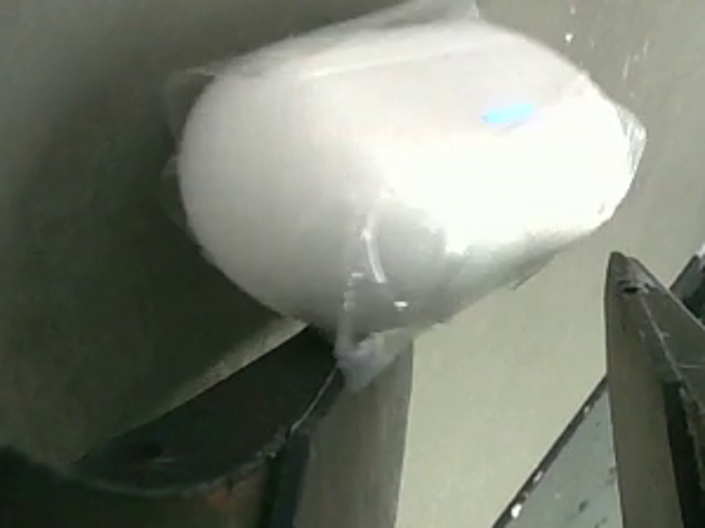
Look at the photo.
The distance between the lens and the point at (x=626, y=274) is 132mm.
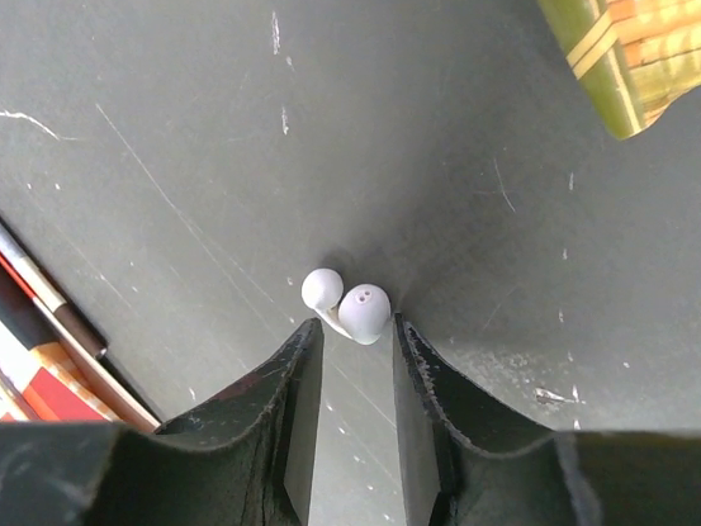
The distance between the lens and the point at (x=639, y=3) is 66mm.
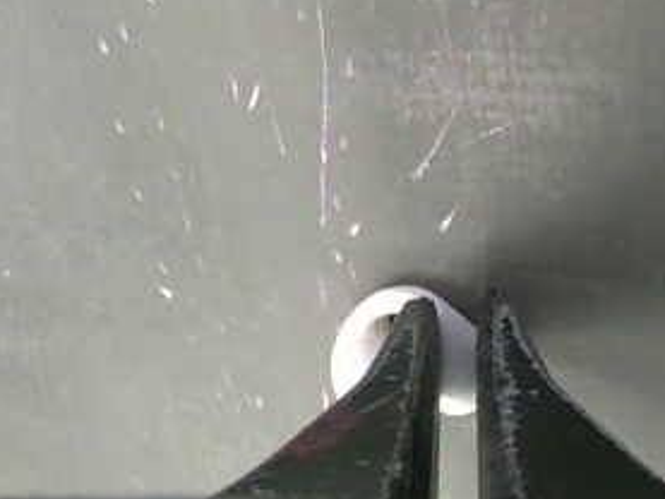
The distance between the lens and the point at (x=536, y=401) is 99mm.
